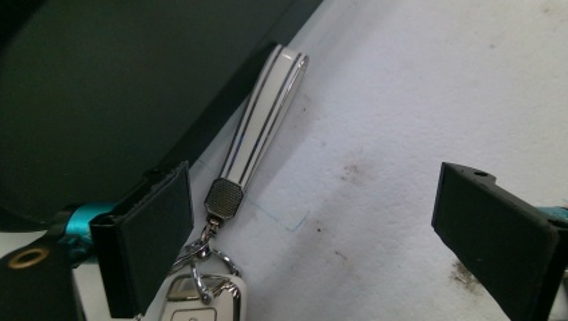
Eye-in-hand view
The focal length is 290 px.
What is the depth value of the white strap seen at <264, 114>? Roughly is fine. Spell it out.
fourteen centimetres

camera to point <292, 23> longer than camera to point <64, 250>?
yep

Please report the distance between the lens and point <256, 265>. Roughly is fine. Spell it out.
fourteen centimetres

How far away from the viewer does point <91, 141> sit? Roughly is fine. Spell it out.
fifteen centimetres

please estimate depth for point <2, 150>
Roughly is fine. Spell it out.
fifteen centimetres

Checking: how far is point <184, 103> from my camera right now? Roughly is fine. Spell it out.
sixteen centimetres

Point <110, 103> — depth? Roughly is fine. Spell it out.
sixteen centimetres

